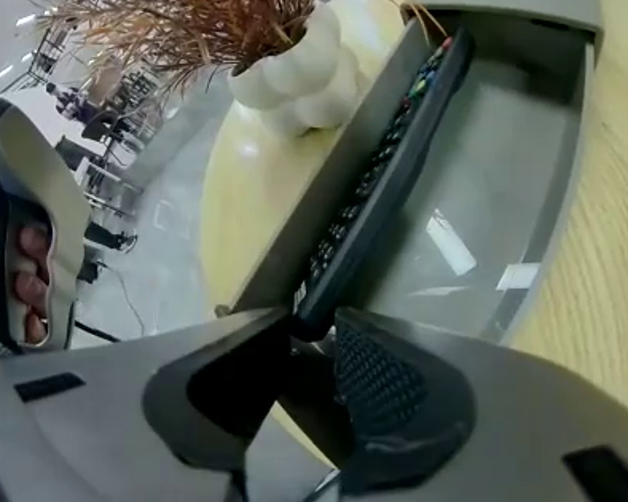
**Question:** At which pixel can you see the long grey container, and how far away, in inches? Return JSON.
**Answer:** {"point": [512, 161], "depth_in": 3.9}

